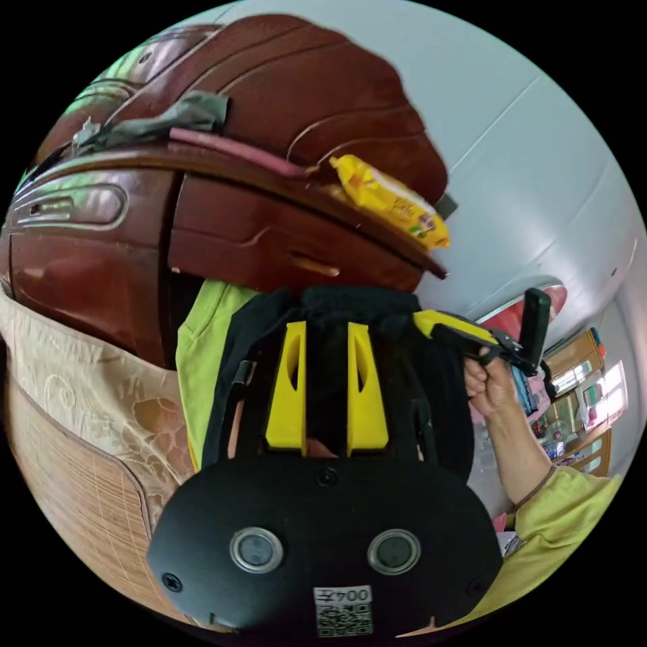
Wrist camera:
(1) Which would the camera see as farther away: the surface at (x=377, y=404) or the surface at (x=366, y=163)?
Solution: The surface at (x=366, y=163).
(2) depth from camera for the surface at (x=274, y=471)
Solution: Roughly 0.046 m.
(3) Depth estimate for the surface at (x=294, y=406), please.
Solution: Roughly 0.073 m.
